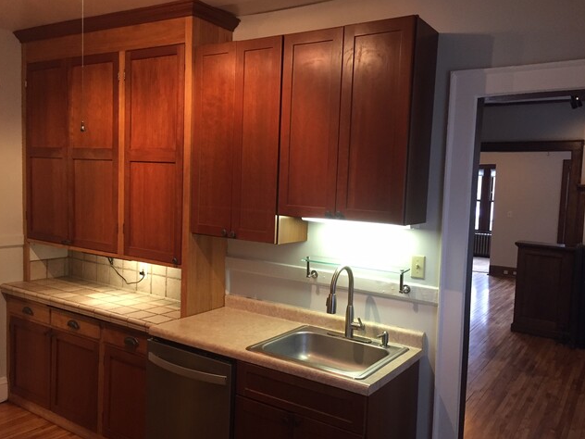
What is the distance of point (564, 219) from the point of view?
28.9 ft

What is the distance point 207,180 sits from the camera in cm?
286

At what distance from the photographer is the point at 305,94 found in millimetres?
2512

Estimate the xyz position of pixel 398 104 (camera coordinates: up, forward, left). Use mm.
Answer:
(493, 2260, -453)

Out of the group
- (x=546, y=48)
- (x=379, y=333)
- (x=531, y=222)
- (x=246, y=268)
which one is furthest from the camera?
(x=531, y=222)

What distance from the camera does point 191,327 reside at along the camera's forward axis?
2765 mm

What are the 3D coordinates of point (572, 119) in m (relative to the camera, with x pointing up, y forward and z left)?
(1.35, 7.12, -3.77)

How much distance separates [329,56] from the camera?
95.9 inches

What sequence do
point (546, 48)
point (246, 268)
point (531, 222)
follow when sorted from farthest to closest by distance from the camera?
point (531, 222) → point (246, 268) → point (546, 48)

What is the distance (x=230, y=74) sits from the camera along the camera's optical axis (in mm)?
2747

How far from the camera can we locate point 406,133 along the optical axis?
7.37 ft

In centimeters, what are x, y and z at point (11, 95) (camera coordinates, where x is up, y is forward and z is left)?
(86, 369, 196)

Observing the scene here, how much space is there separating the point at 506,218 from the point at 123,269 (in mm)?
7721

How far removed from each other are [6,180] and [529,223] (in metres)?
8.28

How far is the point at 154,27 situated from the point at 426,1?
150cm

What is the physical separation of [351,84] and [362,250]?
0.85 metres

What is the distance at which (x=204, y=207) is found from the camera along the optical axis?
9.45ft

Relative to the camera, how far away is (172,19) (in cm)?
292

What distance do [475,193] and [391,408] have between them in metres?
1.06

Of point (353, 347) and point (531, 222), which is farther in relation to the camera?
point (531, 222)

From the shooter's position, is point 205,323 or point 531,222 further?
point 531,222

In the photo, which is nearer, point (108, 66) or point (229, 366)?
point (229, 366)

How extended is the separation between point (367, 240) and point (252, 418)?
1.03 m
